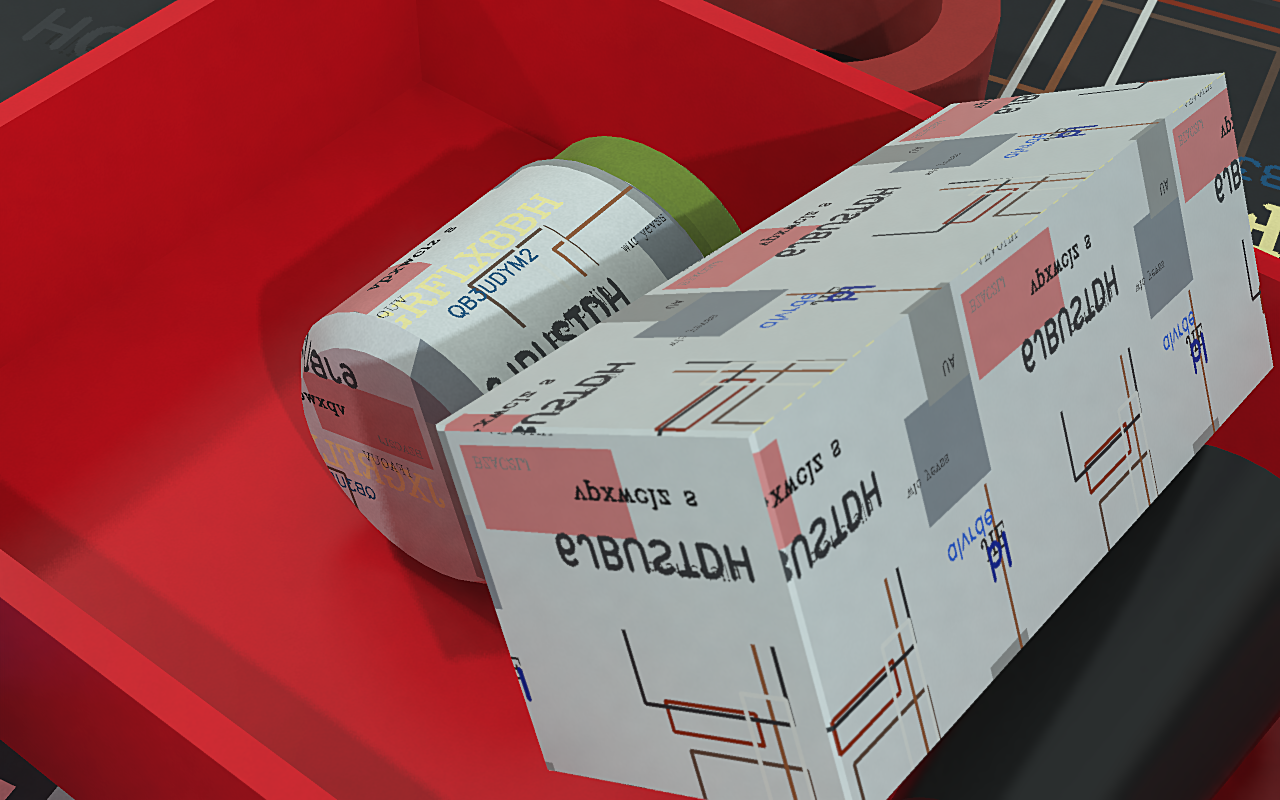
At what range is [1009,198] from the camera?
36.6 centimetres

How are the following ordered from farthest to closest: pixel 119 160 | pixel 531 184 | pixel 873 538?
pixel 119 160 → pixel 531 184 → pixel 873 538

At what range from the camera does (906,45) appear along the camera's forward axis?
23.91 inches

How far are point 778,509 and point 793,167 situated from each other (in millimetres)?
251

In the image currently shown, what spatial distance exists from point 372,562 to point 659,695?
0.16m

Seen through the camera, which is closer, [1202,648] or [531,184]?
[1202,648]

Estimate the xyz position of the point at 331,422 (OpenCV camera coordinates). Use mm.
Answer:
(-75, 5, 444)

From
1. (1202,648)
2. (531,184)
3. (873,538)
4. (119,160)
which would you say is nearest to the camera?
(873,538)

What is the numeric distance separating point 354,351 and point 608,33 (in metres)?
0.17

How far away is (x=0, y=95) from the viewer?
1.973 feet

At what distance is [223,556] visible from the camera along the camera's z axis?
1.527 ft

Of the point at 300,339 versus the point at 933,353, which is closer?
the point at 933,353

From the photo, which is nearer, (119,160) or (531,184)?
(531,184)

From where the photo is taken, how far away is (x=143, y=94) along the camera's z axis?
0.51 metres

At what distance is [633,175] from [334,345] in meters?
0.09

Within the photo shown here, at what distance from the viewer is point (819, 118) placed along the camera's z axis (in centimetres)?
50.5

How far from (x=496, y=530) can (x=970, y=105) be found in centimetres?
19.3

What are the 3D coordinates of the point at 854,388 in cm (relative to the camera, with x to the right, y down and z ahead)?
(3.6, -0.2, 30.3)

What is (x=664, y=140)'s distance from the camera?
1.804ft

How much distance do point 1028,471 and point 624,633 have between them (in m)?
0.09

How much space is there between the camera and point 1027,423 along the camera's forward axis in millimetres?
348

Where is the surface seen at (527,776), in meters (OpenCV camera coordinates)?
(-0.026, 0.087, 0.422)

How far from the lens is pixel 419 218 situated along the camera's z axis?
22.01 inches
